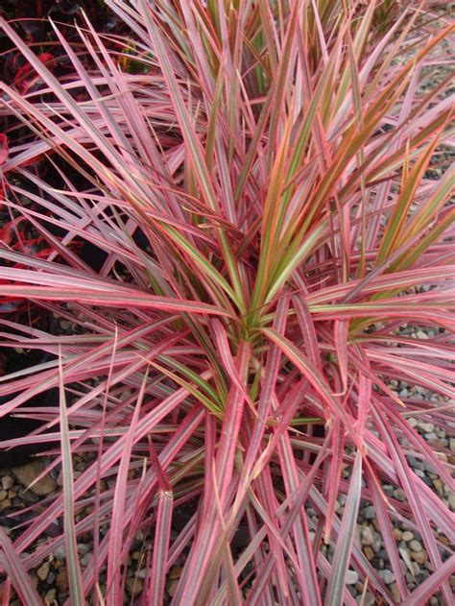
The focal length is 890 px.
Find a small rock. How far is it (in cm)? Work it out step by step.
Location: (32, 476)
Endpoints: (15, 467), (53, 491)
Size in the image = sqrt((53 - 15)**2 + (491 - 467)**2) = 45 px
Actual size ~ 5.0 cm
Depth = focal length * actual size / size in the image = 890 * 5.0 / 45 = 98.9 cm
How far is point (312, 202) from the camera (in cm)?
77.9
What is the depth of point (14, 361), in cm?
98.8
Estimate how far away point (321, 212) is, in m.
0.804
